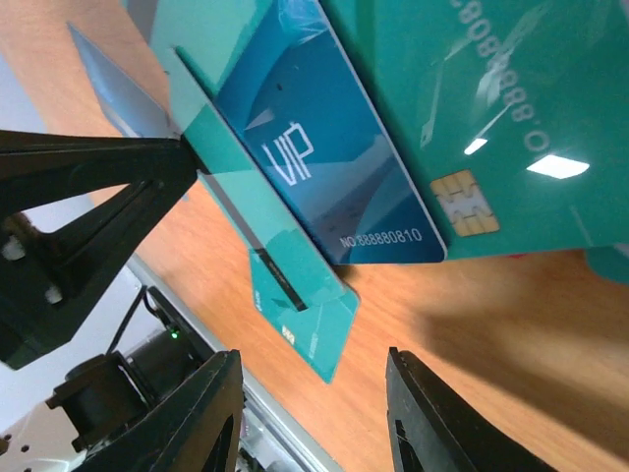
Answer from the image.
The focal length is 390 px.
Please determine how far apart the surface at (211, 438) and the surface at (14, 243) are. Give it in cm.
8.3

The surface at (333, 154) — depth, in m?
0.078

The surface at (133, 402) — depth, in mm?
394

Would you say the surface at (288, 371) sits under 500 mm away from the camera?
Yes.

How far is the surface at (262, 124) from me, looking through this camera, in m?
0.092

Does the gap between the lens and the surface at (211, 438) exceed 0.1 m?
No.

